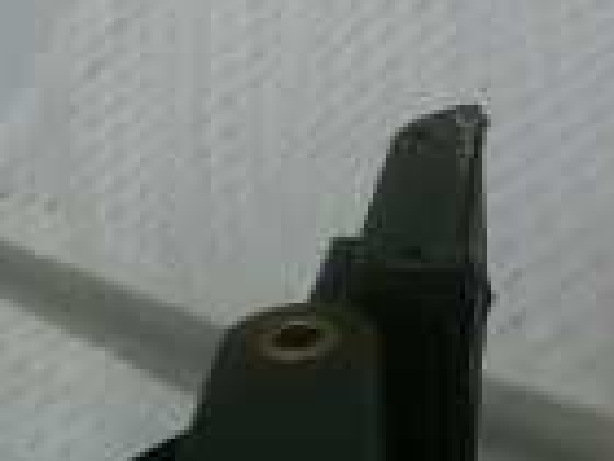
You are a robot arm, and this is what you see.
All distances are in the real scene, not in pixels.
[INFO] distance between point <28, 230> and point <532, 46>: 123 mm
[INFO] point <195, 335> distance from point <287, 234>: 27 mm
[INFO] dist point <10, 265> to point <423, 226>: 175 mm
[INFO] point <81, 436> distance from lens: 210 mm
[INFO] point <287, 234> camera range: 206 mm
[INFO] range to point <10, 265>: 239 mm
